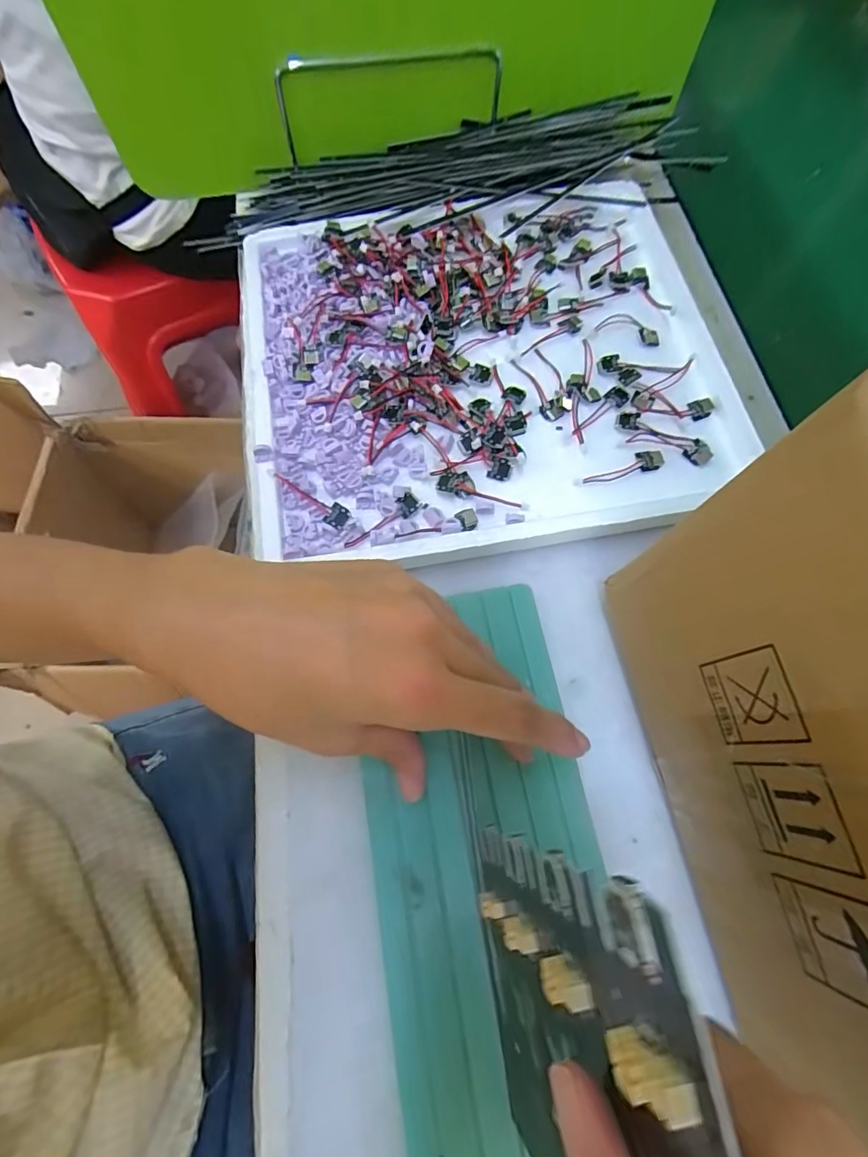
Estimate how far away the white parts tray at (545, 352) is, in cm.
29.9
